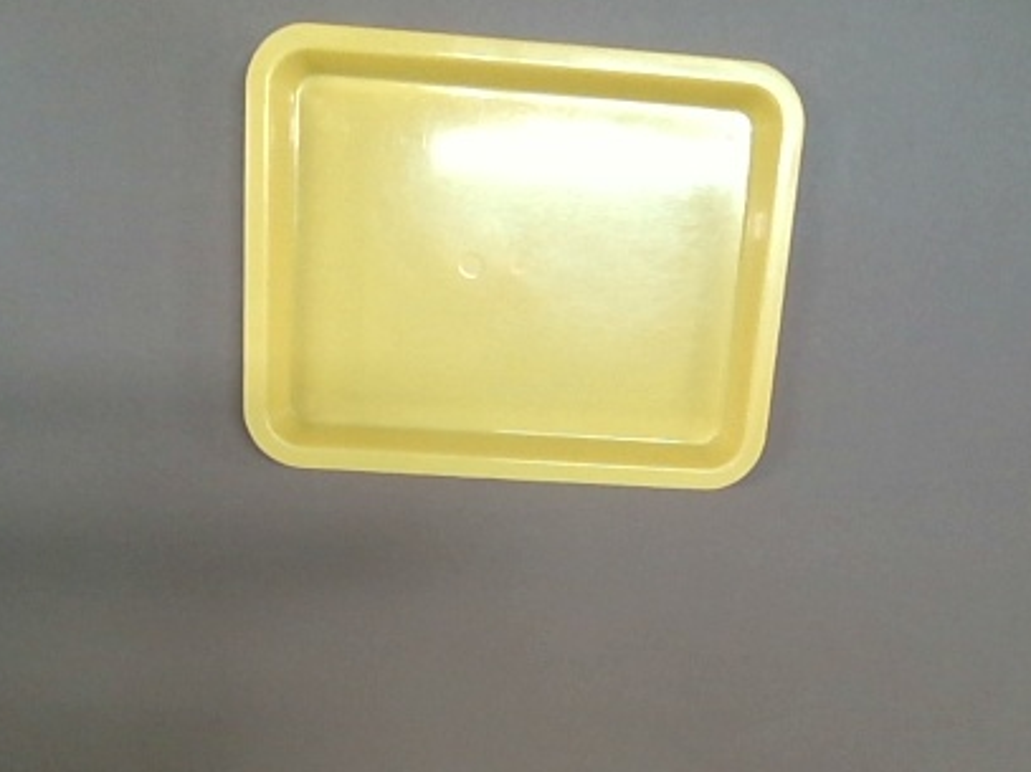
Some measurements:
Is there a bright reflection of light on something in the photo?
Yes, there is a bright reflection of light.

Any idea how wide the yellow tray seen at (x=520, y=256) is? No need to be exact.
33 centimetres wide.

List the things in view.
A yellow tray and the plain grey surface behind it are in view.

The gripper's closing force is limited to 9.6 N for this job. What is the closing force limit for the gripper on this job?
9.6 N

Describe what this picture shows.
An empty, shiny yellow tray with rounded corners is seen against a plain grey surface.

